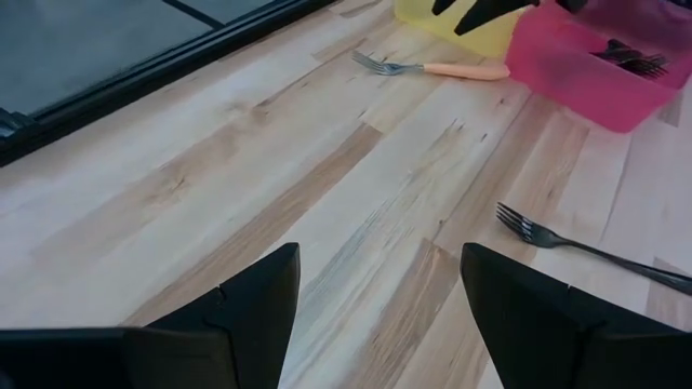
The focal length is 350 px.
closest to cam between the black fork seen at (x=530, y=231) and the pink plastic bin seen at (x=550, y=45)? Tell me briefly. The black fork, by the look of it.
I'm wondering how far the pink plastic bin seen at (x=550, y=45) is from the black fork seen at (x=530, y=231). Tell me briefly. About 23.8cm apart.
